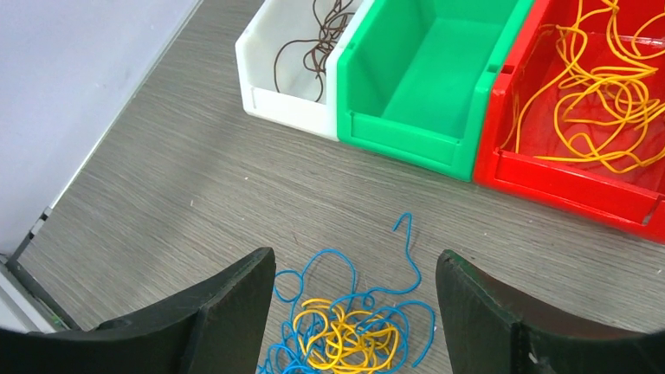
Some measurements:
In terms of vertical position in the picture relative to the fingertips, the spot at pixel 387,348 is further down.
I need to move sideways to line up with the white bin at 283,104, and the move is 0.067 m left.
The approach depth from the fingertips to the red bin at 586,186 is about 0.074 m.
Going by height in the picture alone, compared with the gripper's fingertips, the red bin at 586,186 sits higher.
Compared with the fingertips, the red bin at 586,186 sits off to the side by 0.141 m right.
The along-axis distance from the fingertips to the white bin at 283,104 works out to 0.219 m.
